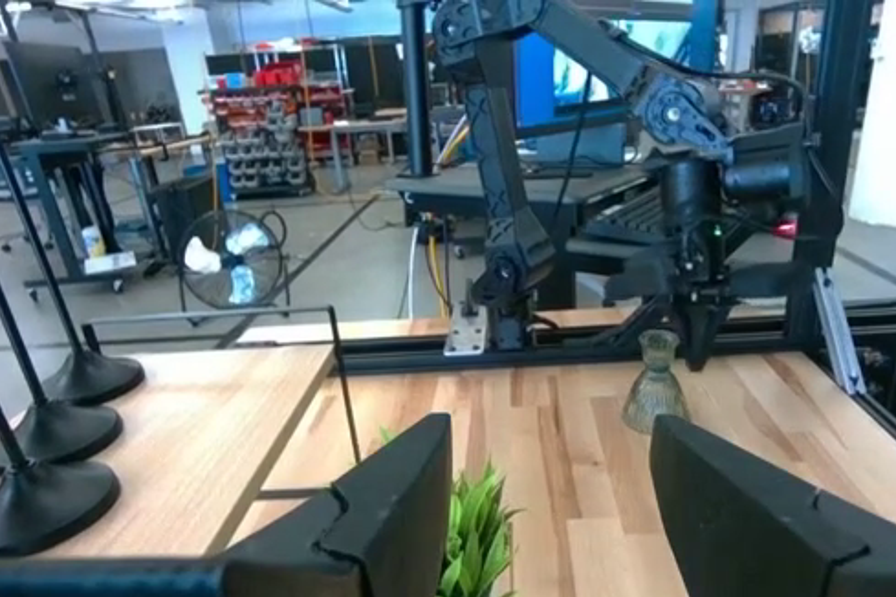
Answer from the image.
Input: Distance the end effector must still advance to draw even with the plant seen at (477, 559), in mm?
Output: 169 millimetres
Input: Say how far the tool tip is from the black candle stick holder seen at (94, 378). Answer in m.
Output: 0.418 metres
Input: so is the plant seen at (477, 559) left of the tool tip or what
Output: yes
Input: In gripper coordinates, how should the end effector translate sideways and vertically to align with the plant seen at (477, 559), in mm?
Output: 23 millimetres to the left, 173 millimetres down
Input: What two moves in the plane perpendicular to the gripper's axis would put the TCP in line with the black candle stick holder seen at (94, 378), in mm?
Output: 293 millimetres to the left, 112 millimetres down
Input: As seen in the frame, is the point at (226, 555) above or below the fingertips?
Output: below
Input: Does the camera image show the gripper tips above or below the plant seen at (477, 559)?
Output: above
